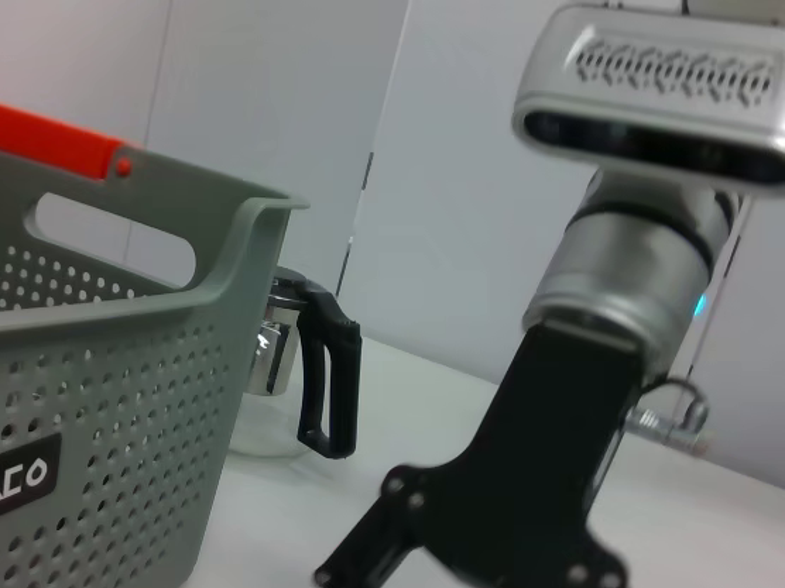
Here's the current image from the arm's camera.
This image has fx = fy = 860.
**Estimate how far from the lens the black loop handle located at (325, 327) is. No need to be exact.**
The depth is 55 cm.

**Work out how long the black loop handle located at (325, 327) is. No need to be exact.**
11 cm.

